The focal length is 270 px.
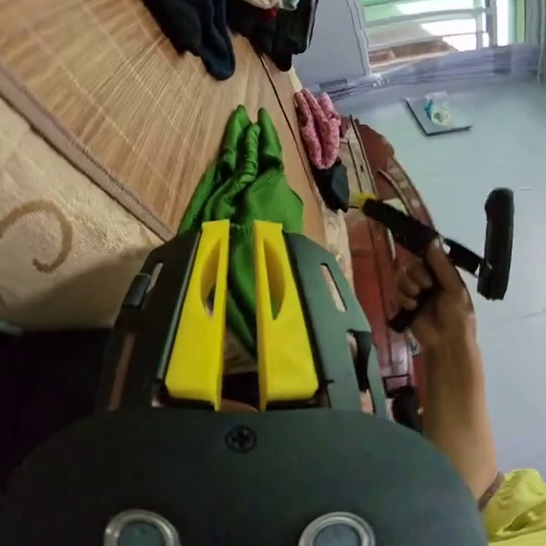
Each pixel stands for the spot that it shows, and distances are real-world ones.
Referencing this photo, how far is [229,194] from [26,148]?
256mm

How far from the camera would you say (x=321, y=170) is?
5.486ft

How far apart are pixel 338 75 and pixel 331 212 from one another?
1947 mm

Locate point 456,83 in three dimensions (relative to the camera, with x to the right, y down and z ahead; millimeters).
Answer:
(2451, -2245, 2463)

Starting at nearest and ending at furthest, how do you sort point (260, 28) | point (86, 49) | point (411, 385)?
point (86, 49) → point (260, 28) → point (411, 385)

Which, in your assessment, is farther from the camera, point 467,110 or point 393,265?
point 467,110

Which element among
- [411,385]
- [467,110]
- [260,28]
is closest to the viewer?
[260,28]

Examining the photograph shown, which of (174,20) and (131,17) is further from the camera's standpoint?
(174,20)

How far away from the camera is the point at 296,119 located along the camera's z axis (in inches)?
56.37

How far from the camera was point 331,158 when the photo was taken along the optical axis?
1.59m

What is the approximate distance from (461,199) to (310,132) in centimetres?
165.8

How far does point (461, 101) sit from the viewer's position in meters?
2.45

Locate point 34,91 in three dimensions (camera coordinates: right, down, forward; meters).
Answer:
(-0.171, -0.126, 0.115)

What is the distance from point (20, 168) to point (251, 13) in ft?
2.55

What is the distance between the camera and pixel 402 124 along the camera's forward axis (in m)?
2.68

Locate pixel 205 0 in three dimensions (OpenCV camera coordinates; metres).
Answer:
(-0.103, -0.463, 0.299)

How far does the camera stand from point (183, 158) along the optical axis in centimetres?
31.4

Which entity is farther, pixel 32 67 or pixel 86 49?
pixel 86 49

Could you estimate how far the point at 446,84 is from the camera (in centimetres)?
251.1

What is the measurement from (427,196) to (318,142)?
137.2cm

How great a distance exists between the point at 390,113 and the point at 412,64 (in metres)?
0.71

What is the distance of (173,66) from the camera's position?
300 mm

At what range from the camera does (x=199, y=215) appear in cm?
32.9
